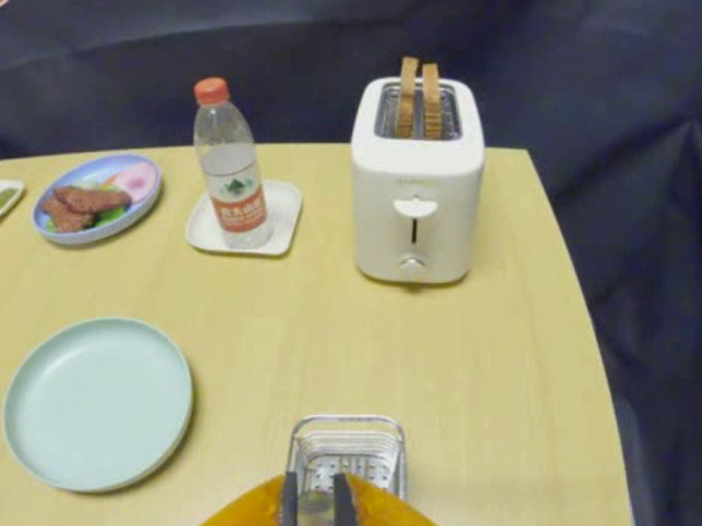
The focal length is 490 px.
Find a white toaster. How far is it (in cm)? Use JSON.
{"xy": [417, 184], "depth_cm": 41.5}
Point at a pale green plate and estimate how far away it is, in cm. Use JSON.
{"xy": [99, 403], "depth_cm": 42.4}
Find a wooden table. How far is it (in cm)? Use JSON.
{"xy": [315, 333], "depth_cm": 48.6}
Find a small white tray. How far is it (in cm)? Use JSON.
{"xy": [278, 218], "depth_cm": 61.5}
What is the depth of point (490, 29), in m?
0.69
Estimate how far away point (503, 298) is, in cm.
49.8
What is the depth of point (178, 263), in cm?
58.4
